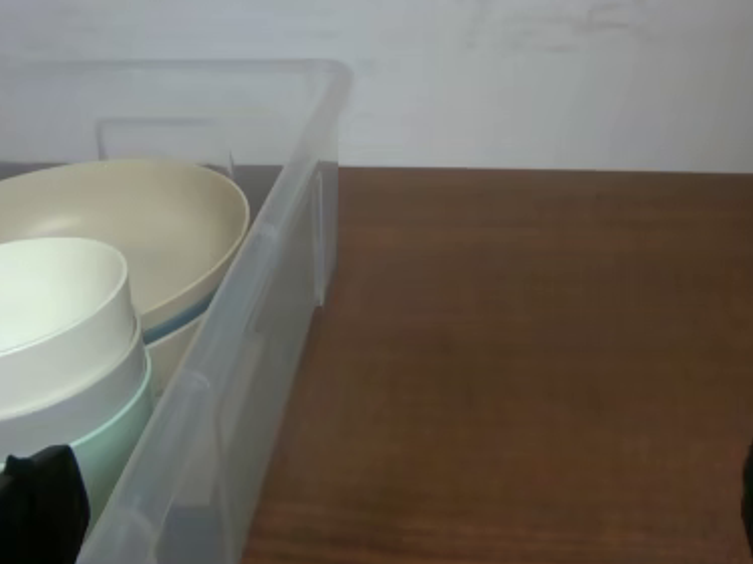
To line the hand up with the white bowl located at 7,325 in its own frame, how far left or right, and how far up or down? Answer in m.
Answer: 0.161 m left / 0.071 m down
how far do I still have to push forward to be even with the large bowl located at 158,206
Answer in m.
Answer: Approximately 0.327 m
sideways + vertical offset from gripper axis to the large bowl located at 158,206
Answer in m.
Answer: 0.159 m left / 0.086 m down
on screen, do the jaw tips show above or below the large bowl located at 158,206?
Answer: Below
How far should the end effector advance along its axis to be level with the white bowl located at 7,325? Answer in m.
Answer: Approximately 0.155 m
